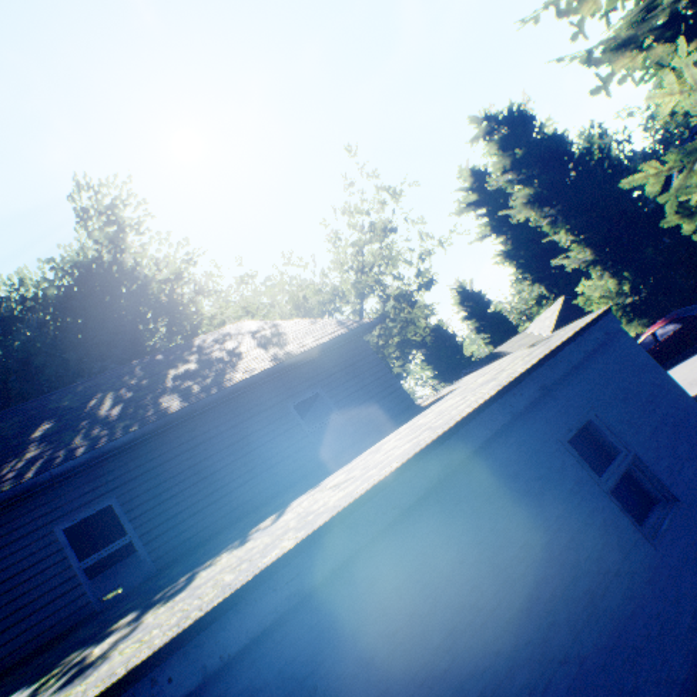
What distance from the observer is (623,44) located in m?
7.70

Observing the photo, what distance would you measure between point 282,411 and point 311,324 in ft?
14.4

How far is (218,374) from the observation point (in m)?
10.9

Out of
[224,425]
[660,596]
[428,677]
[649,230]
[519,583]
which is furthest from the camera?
[649,230]

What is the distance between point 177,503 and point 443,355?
149 feet

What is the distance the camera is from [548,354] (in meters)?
6.39

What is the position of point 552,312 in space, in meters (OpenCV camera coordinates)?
(18.41, -3.04, 43.07)

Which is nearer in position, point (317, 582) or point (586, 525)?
point (317, 582)

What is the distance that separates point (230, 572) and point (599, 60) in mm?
9298

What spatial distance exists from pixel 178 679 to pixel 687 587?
5455 millimetres

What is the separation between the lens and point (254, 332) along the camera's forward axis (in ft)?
48.8

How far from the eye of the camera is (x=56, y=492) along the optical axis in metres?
7.51

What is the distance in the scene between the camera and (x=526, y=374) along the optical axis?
603cm

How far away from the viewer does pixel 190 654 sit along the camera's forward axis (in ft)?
9.78

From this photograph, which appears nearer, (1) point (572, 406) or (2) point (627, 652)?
(2) point (627, 652)

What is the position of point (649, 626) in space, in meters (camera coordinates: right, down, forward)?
(3.07, 2.87, 4.66)

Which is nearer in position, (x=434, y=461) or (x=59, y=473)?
(x=434, y=461)

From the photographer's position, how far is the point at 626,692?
4.15 meters

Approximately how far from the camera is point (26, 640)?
246 inches

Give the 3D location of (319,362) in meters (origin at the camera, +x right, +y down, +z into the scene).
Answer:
(-0.75, 0.40, 11.38)

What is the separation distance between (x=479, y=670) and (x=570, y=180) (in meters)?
25.8

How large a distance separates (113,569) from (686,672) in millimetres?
16633

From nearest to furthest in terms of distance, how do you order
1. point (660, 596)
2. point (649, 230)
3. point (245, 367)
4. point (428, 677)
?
point (428, 677) → point (660, 596) → point (245, 367) → point (649, 230)
